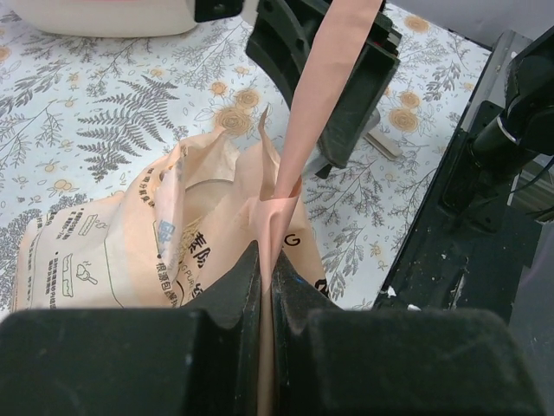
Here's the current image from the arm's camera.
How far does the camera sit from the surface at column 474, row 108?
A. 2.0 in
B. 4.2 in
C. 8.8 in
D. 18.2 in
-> D
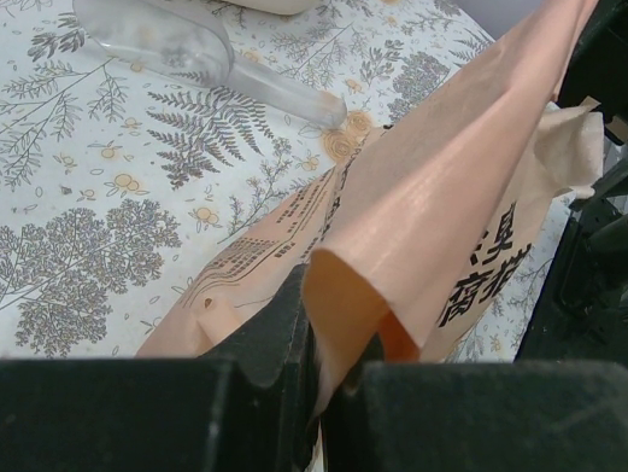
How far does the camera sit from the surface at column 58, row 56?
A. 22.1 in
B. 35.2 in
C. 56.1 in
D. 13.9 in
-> D
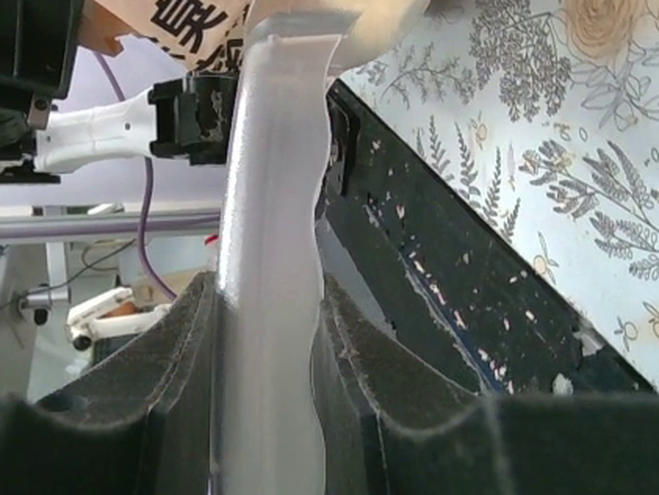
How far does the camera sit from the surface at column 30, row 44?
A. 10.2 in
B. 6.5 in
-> A
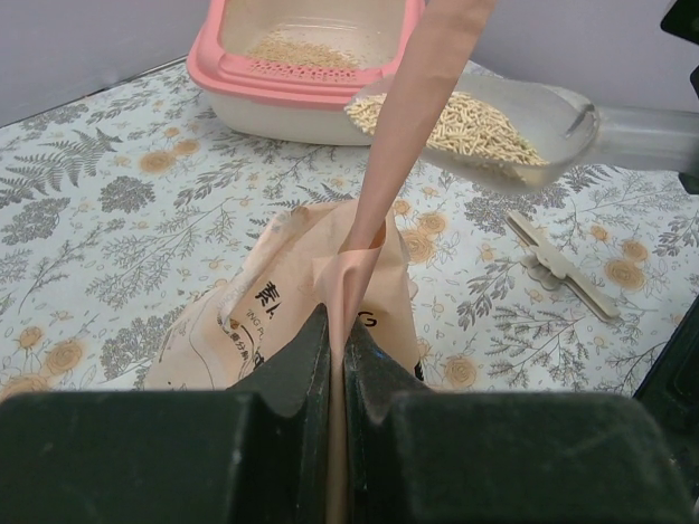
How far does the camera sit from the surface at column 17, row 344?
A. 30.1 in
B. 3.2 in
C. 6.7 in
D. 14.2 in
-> D
